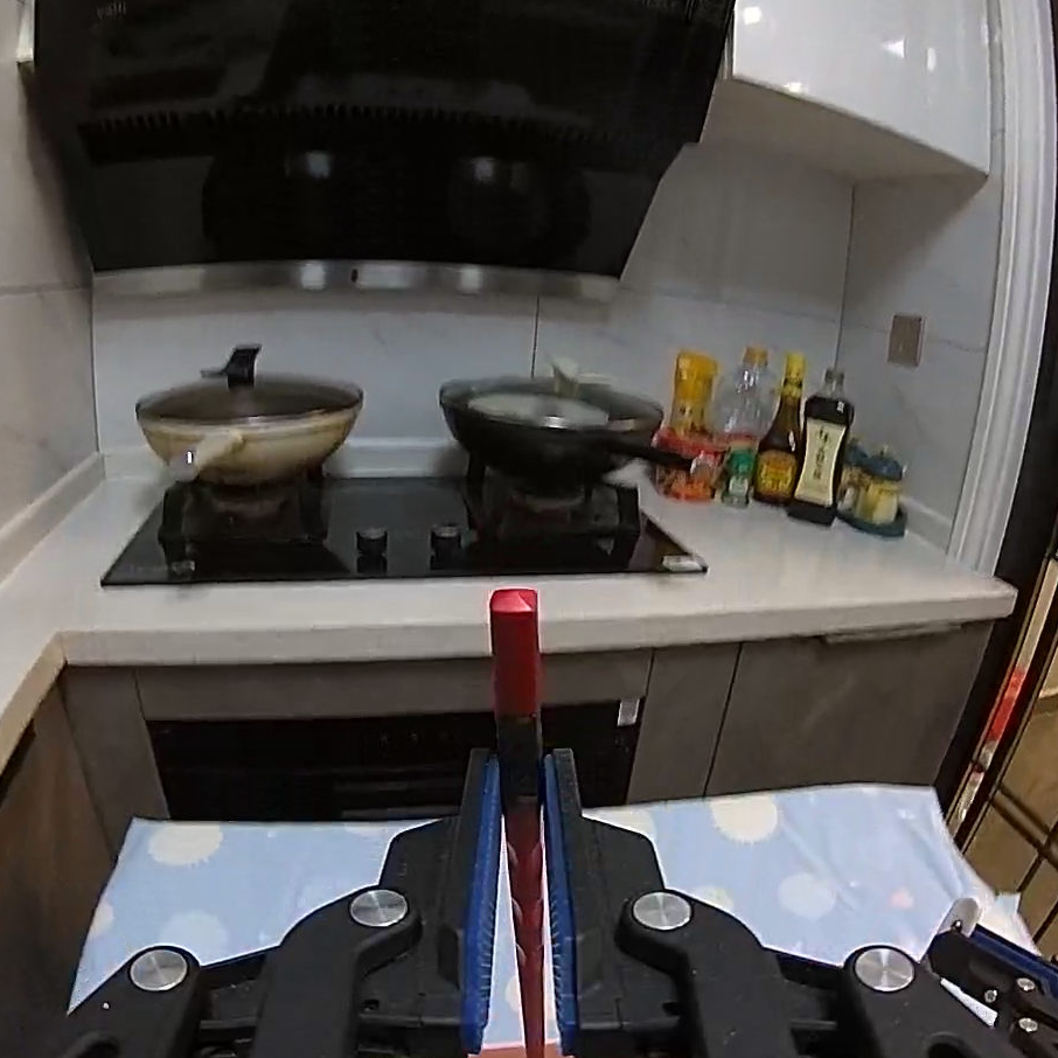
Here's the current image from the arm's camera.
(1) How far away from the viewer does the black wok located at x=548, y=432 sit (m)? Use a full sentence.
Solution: Relative to the camera, the black wok located at x=548, y=432 sits at a depth of 0.904 meters.
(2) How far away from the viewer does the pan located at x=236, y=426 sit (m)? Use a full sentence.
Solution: Relative to the camera, the pan located at x=236, y=426 sits at a depth of 0.803 meters.
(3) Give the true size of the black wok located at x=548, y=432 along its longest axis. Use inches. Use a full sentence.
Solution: Along its longest axis, the black wok located at x=548, y=432 measures 10.8 inches.
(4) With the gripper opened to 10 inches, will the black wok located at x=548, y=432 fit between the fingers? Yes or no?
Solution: Yes
